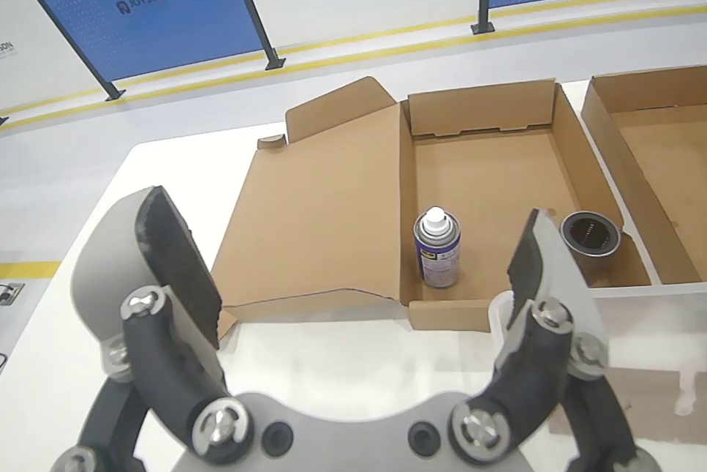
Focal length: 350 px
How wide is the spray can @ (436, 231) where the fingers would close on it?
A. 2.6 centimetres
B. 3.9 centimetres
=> B.
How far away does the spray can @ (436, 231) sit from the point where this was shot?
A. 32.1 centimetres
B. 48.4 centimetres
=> A.
